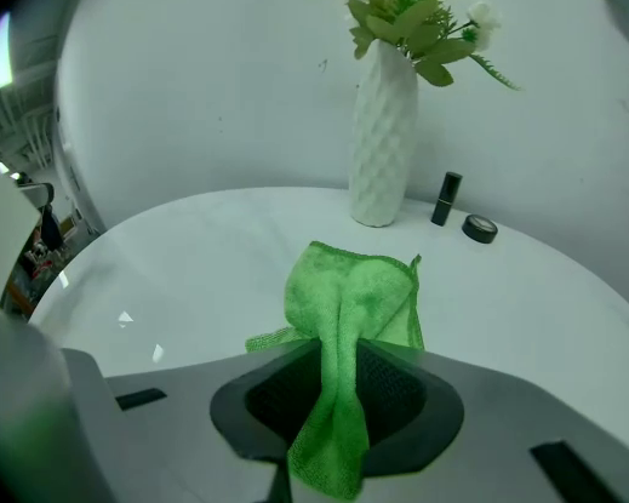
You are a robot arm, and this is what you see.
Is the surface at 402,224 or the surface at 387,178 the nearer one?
The surface at 387,178.
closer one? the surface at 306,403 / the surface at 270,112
The surface at 306,403.
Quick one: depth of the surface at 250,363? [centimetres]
7.2 cm.
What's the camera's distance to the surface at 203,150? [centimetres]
40.5 cm.
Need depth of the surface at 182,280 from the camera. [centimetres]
17.9 cm.
